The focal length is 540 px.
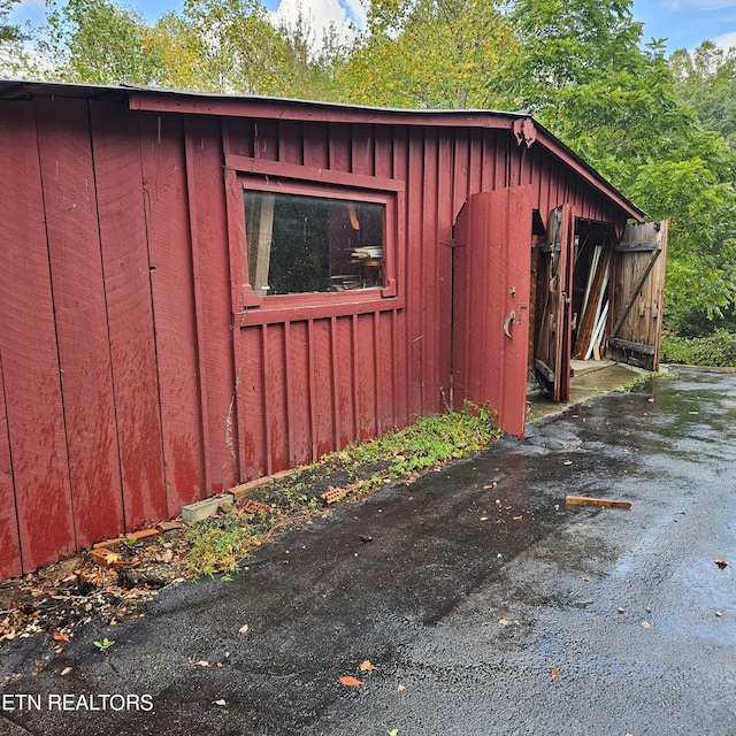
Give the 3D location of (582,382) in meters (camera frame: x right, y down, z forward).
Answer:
(3.16, 0.21, 7.96)

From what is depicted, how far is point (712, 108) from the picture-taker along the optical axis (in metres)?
19.5

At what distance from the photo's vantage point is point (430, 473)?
4418mm

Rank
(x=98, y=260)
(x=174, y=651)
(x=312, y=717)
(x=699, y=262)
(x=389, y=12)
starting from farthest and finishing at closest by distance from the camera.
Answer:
1. (x=389, y=12)
2. (x=699, y=262)
3. (x=98, y=260)
4. (x=174, y=651)
5. (x=312, y=717)

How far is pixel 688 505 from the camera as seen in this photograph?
11.9 ft

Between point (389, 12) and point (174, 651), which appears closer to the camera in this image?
point (174, 651)

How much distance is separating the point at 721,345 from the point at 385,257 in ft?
32.3

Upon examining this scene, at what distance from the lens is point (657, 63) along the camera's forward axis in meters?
10.9

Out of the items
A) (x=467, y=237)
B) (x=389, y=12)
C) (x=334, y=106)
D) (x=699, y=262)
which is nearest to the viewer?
(x=334, y=106)

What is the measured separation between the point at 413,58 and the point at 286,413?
50.4 ft

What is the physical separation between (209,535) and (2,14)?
22.1 m

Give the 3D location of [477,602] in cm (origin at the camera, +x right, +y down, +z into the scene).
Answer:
(52, 111, 257)

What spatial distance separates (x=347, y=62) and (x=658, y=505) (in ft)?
63.4

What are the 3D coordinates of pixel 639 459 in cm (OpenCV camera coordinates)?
(233, 78, 463)

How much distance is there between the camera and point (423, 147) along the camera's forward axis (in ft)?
17.0

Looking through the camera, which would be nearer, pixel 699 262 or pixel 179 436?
pixel 179 436

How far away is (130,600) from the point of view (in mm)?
2621

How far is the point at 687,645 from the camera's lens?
7.20 feet

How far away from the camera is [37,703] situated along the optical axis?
6.48 ft

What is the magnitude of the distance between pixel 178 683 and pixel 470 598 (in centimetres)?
133

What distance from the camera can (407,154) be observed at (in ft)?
16.5

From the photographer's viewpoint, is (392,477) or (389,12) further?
(389,12)

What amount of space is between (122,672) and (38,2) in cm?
2251
